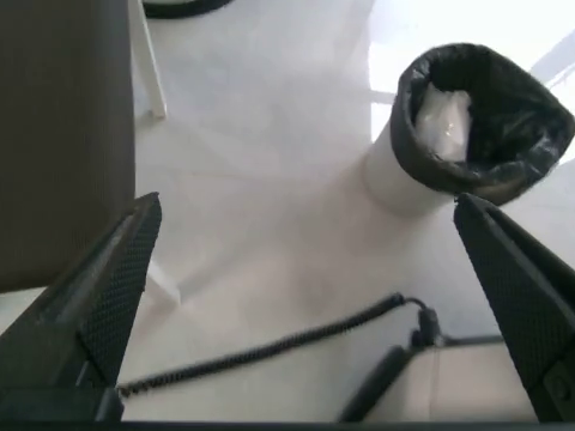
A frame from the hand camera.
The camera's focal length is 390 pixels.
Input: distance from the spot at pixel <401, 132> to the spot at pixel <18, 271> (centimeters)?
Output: 53.0 cm.
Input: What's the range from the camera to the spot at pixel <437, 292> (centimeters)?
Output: 80.3 cm.
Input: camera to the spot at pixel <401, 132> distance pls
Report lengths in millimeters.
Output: 606 mm.
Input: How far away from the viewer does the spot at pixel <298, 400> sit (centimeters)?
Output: 71.5 cm.
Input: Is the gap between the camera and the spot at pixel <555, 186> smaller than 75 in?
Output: Yes.
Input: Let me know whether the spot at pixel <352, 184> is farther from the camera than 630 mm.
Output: Yes.
